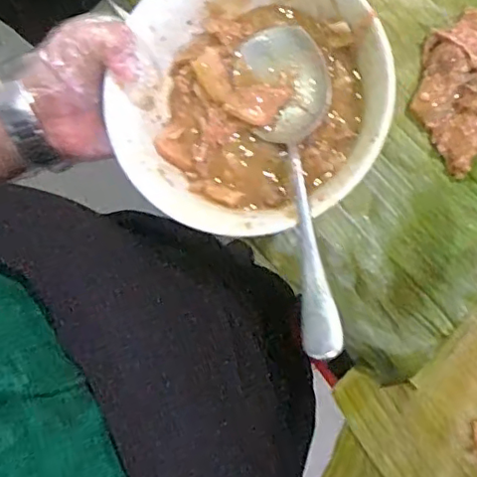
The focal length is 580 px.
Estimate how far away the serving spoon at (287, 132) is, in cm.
33.4
